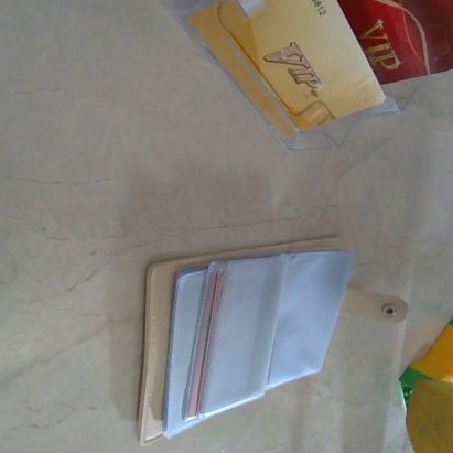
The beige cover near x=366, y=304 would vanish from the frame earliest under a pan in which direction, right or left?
Left

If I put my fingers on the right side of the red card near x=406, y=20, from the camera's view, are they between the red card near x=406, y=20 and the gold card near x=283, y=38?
No

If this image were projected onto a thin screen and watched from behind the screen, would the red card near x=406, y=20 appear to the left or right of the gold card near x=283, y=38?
Left

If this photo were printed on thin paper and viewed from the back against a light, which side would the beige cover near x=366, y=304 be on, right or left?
Left

